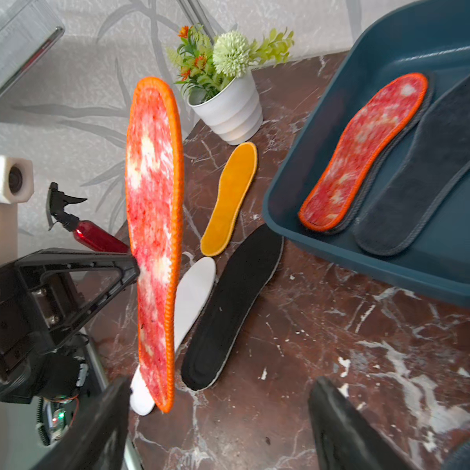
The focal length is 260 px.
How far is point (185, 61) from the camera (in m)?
0.48
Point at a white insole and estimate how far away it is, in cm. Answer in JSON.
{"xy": [196, 282], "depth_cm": 42.3}
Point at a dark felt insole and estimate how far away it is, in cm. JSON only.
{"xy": [465, 123], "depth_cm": 29.2}
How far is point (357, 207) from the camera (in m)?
0.32
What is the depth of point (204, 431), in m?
0.31
